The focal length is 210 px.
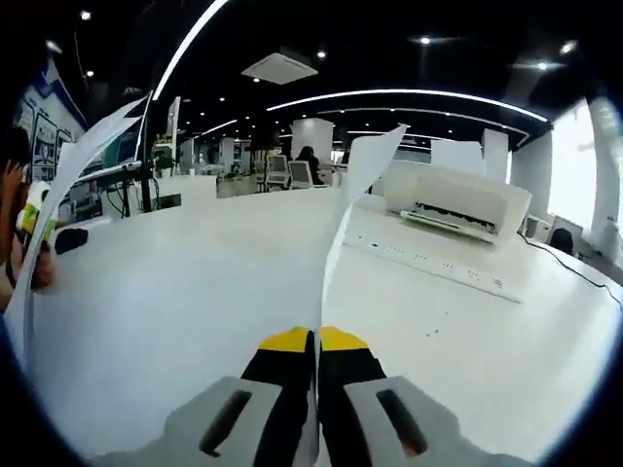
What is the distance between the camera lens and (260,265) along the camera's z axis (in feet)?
0.730

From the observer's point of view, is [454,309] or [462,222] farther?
[462,222]

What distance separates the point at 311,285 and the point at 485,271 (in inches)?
10.04

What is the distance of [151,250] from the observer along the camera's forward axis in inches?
8.96

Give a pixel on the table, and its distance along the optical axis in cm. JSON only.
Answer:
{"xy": [196, 292], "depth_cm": 16.1}

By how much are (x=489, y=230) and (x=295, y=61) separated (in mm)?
3176

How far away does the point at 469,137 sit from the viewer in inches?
158.05

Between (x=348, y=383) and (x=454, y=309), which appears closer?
(x=348, y=383)

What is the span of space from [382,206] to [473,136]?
607.0cm

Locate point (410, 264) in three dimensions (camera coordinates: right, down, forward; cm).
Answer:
(12.6, 3.6, 24.1)

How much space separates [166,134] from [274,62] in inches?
77.38

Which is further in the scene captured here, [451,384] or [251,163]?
[251,163]

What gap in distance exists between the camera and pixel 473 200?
0.389m

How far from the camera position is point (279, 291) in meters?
0.179

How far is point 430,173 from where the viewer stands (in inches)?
16.63

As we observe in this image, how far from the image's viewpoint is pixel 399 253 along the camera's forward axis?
27.3 centimetres

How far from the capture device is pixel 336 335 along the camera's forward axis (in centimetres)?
9.5

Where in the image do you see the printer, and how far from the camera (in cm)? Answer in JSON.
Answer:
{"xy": [458, 206], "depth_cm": 43.4}

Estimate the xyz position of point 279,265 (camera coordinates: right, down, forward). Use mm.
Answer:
(-37, 33, 227)

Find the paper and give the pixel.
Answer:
(337,219)
